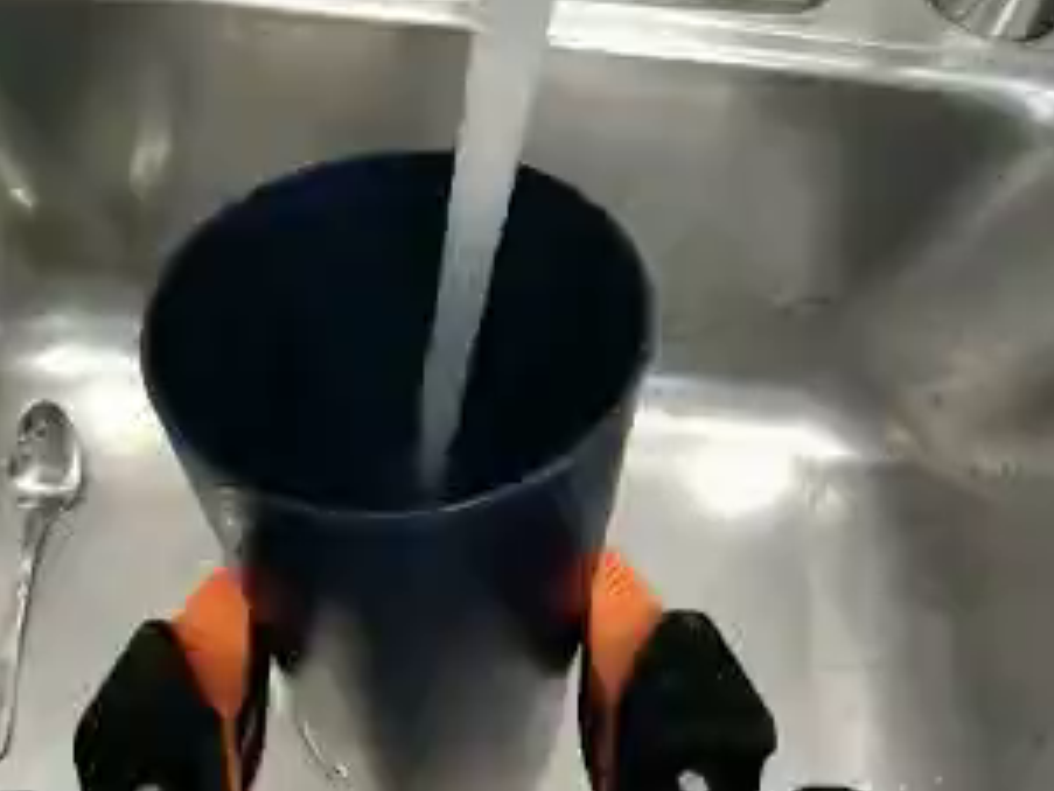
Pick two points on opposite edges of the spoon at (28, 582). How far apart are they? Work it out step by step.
Physical size ≈ 16.8 cm
Edges: (0, 757), (56, 408)
Apparent size = √((56 - 0)² + (757 - 408)²) = 353 px
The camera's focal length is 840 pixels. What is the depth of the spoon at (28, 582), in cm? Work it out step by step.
Distance = focal length · physical size / apparent size = 840 · 16.8 / 353 = 40.0 cm
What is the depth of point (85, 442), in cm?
43.8
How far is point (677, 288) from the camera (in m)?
0.403
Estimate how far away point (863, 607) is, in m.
0.420
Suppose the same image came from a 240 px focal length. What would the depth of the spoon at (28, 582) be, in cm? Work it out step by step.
Distance = focal length · physical size / apparent size = 240 · 16.8 / 353 = 11.4 cm
